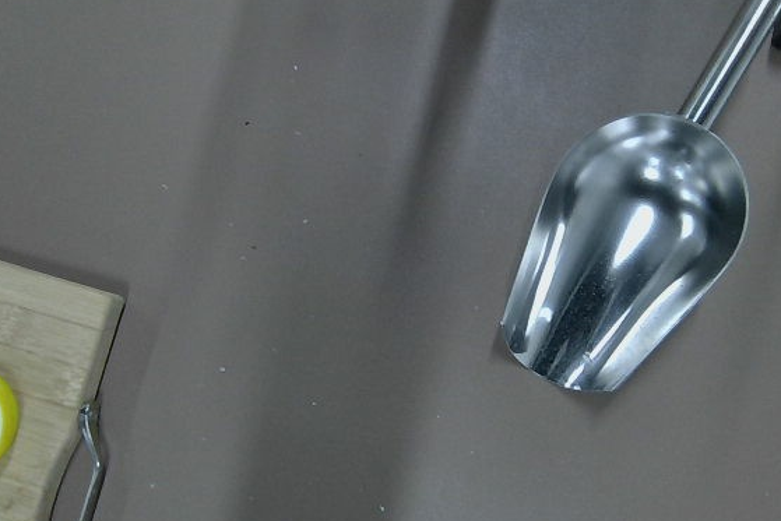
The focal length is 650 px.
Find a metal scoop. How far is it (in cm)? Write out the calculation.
Location: (625, 268)
Edge pixels: (615, 122), (745, 230)
Size in the image = sqrt((745 - 615)^2 + (230 - 122)^2) = 169 px
Real size: about 8.4 cm
Depth = focal length * real size / size in the image = 650 * 8.4 / 169 = 32.3 cm
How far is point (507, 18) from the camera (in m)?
0.379
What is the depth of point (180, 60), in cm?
38.6
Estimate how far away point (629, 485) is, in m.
0.353
